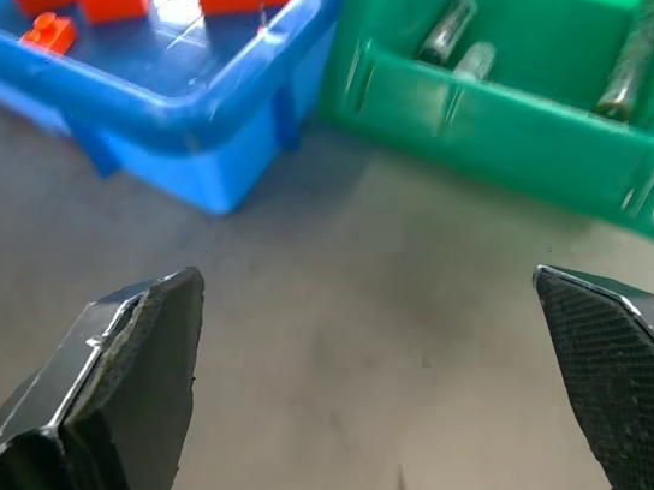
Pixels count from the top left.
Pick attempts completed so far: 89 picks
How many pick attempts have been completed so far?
89 picks
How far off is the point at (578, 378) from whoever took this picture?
Approx. 8.7 centimeters
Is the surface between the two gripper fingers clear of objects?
Yes, it's clear
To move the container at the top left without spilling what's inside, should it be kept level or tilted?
Level
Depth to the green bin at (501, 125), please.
Approx. 16.5 centimeters
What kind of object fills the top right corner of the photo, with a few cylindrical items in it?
Bin
